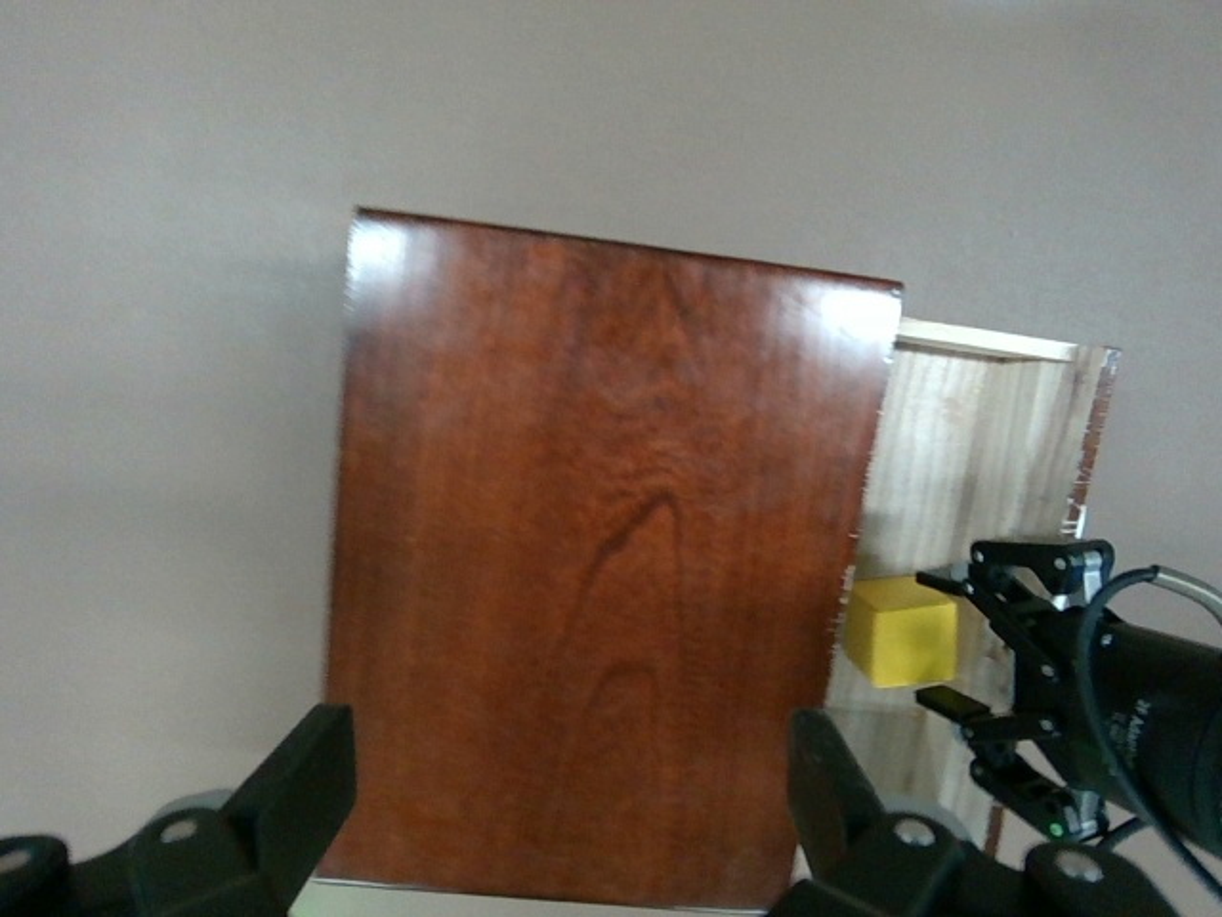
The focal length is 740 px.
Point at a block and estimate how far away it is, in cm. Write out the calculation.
Position in the image: (902, 625)
Opposite edges: (899, 577), (899, 684)
Size in pixels = 684 − 577 = 107 px
True size ≈ 6.4 cm
Distance from the camera = focal length × true size / size in pixels = 740 × 6.4 / 107 = 44.3 cm
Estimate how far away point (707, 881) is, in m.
0.40
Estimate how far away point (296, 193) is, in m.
0.53
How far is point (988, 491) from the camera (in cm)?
44.9
